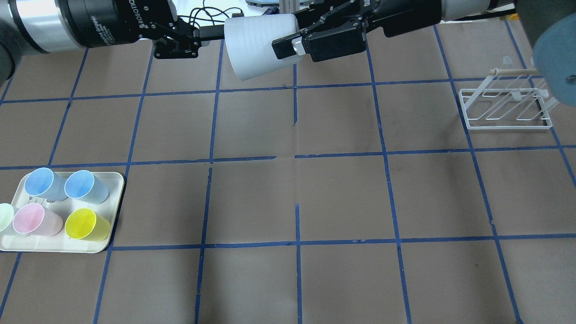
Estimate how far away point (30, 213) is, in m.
0.803
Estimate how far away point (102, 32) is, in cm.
35.9
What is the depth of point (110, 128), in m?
0.958
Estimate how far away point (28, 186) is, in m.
0.816
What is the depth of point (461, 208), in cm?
80.0
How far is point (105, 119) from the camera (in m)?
0.981
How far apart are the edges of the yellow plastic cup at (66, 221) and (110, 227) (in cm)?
9.8
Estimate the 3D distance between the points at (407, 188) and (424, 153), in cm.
11.6
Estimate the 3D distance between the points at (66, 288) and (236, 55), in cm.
76.4
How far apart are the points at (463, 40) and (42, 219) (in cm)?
131.4
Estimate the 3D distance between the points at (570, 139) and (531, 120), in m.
0.106
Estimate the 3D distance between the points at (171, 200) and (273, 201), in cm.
27.9
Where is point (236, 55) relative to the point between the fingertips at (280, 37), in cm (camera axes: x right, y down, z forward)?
-5.1, 2.9, -2.0
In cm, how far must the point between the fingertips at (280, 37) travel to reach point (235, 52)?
6.3
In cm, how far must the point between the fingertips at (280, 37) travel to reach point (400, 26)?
14.2
